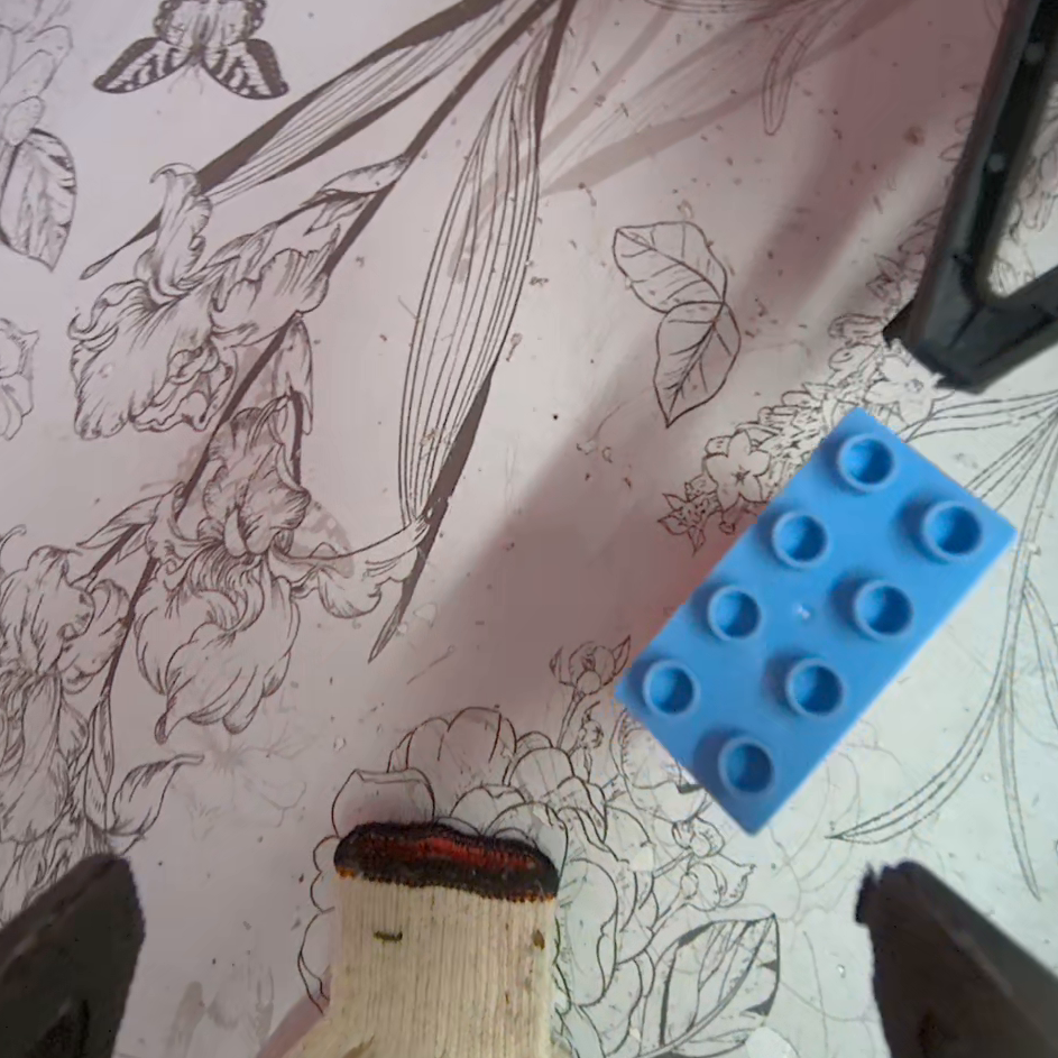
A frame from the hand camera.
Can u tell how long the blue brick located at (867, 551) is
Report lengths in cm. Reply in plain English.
At its longest, the blue brick located at (867, 551) measures roughly 6.3 cm.
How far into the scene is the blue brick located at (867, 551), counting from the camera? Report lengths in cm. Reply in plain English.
Seen from the camera, the blue brick located at (867, 551) lies at a depth of 12.6 cm.
